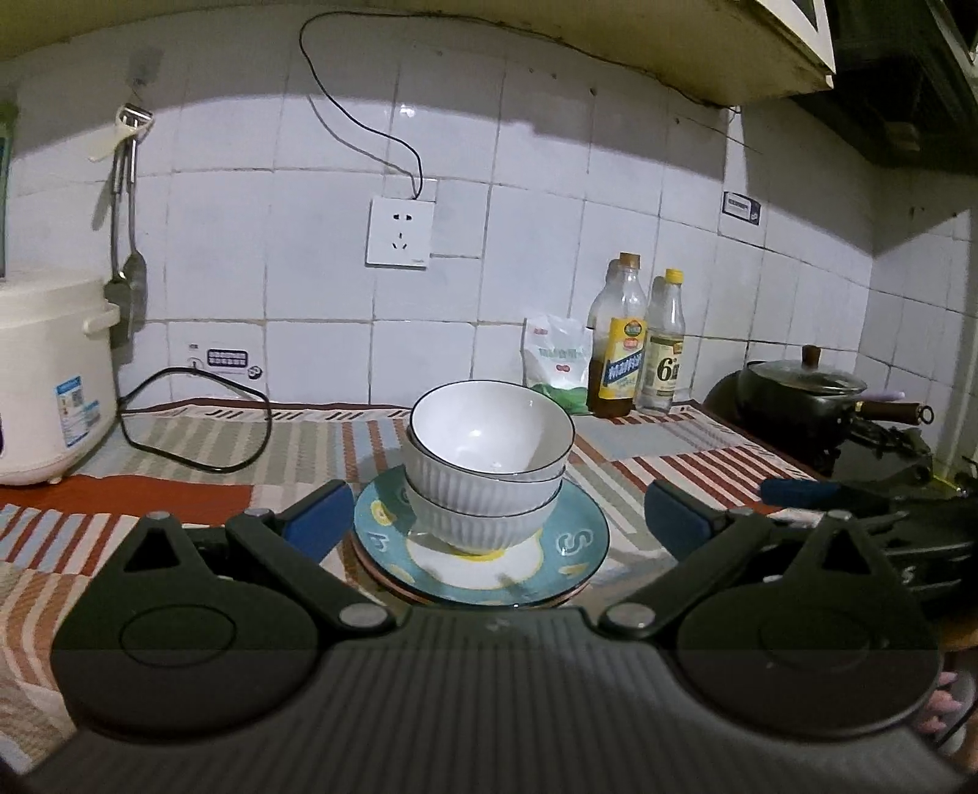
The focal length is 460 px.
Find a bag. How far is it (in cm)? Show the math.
Location: (555, 342)
Endpoints: (524, 362), (588, 366)
Size in pixels = sqrt((588 - 524)^2 + (366 - 362)^2) = 64 px
Real size: about 10.0 cm
Distance from the camera = focal length * real size / size in pixels = 460 * 10.0 / 64 = 71.9 cm
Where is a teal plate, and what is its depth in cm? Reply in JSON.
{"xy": [555, 564], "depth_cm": 32.7}
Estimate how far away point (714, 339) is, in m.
0.830
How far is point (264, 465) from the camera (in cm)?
44.8
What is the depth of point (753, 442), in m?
0.662
